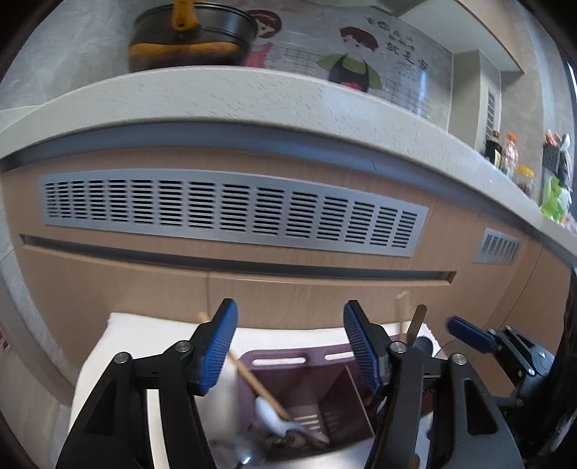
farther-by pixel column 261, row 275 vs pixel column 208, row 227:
0.050 meters
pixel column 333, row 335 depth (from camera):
0.327 meters
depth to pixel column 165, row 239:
0.236 meters
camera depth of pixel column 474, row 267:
0.349 meters
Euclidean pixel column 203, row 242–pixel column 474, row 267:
0.509 meters
